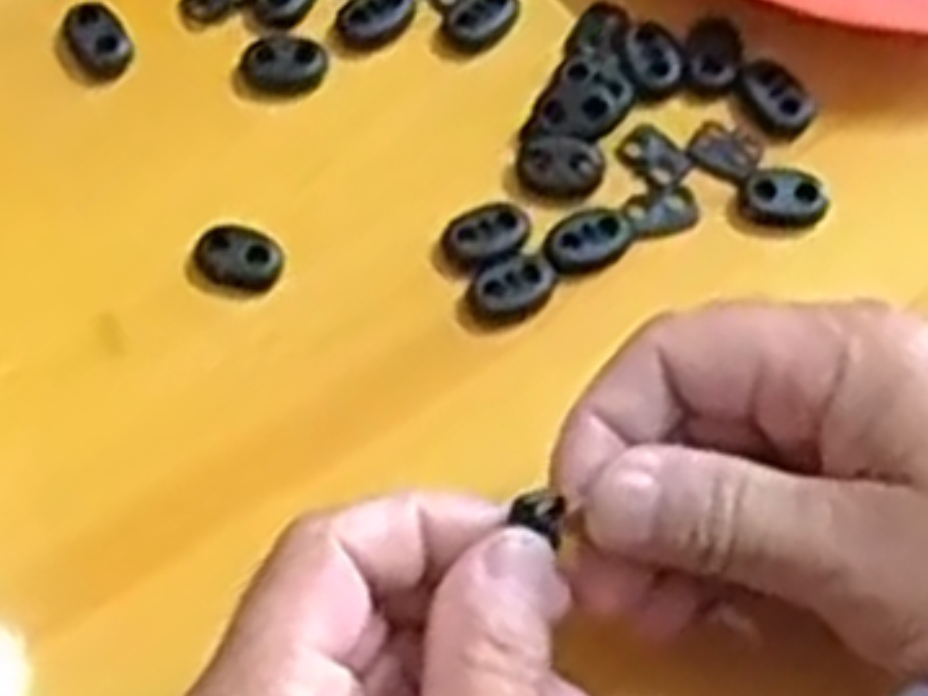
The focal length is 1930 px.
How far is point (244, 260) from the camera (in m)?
0.472
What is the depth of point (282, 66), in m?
0.494
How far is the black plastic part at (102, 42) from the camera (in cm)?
49.8
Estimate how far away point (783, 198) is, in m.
0.473
